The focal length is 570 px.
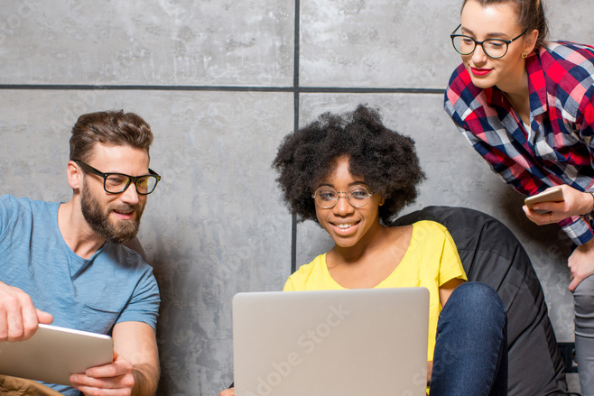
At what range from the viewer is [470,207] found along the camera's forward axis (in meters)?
2.11

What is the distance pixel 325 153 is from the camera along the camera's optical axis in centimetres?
162

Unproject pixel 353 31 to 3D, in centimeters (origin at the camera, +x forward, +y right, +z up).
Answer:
(214, 21, 62)

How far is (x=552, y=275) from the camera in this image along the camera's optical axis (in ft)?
6.82

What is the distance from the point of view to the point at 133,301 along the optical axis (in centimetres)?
166

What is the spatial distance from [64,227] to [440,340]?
1110mm

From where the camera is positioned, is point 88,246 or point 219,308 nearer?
point 88,246

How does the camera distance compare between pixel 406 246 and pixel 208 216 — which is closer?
pixel 406 246

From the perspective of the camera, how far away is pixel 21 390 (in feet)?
4.98

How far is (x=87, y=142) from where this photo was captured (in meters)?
1.63

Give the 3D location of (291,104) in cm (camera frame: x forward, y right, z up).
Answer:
(215, -2, 35)

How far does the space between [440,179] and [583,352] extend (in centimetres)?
79

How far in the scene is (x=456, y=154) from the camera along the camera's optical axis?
2.12 m

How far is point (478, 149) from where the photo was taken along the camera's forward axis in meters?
1.77

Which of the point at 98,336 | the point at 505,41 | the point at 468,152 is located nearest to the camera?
the point at 98,336

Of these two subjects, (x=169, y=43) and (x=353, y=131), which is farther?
(x=169, y=43)

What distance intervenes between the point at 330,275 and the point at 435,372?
474 millimetres

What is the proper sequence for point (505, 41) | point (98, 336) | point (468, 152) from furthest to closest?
point (468, 152), point (505, 41), point (98, 336)

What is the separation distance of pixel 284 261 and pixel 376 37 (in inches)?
35.7

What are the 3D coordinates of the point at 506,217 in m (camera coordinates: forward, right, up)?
(2.10, 0.80, -0.08)

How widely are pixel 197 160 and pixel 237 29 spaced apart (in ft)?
1.66

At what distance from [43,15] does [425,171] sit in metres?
1.53

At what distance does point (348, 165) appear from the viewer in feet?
5.23
